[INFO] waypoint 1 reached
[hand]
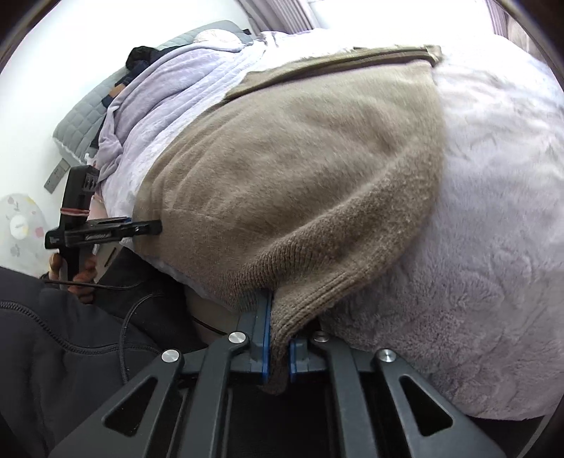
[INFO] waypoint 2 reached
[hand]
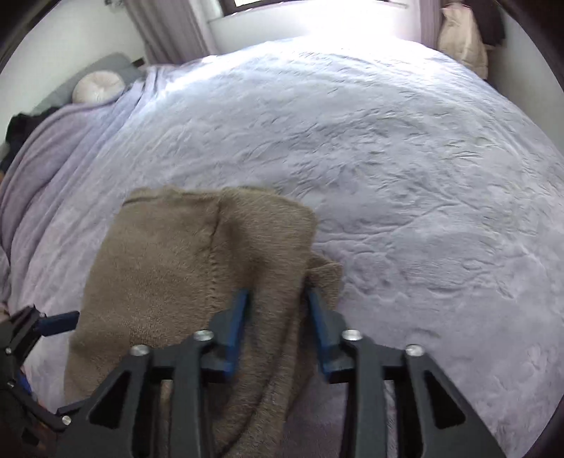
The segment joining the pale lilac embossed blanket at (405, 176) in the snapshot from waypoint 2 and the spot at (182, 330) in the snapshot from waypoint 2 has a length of 21 cm.
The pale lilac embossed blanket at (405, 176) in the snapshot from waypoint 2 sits 17 cm from the camera.
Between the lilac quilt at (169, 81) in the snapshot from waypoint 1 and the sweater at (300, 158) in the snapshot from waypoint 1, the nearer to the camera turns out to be the sweater.
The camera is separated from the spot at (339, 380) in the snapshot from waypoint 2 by 6 cm.
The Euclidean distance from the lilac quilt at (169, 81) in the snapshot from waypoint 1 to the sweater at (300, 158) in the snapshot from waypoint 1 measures 98 cm.
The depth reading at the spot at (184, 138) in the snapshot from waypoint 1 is 30 cm.
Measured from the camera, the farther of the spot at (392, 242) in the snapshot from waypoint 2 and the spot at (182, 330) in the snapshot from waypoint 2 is the spot at (392, 242) in the snapshot from waypoint 2.
